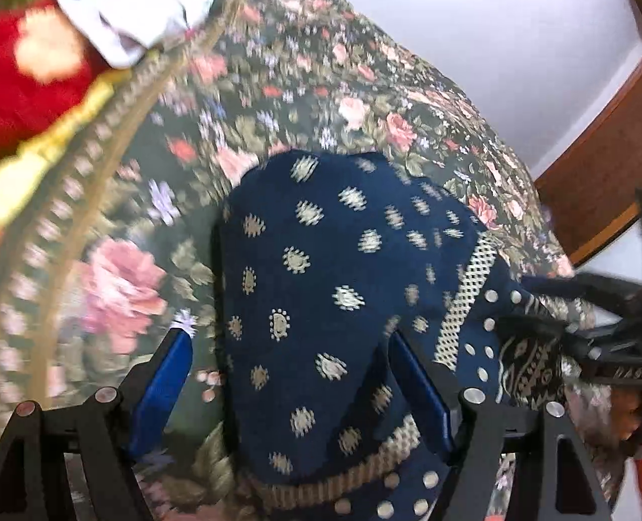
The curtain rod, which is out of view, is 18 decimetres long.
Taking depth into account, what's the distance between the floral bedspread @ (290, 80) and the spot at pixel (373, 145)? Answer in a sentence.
The distance is about 5.6 inches.
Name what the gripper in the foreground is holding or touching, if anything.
Possibly the dark blue patterned cloth
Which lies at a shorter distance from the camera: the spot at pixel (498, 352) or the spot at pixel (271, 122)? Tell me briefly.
The spot at pixel (498, 352).
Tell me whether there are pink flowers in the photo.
Yes
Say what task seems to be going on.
Folding or handling cloth
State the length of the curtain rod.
The curtain rod is 18 decimetres long.
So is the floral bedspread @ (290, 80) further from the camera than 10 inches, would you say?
yes
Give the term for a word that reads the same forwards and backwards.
Palindrome
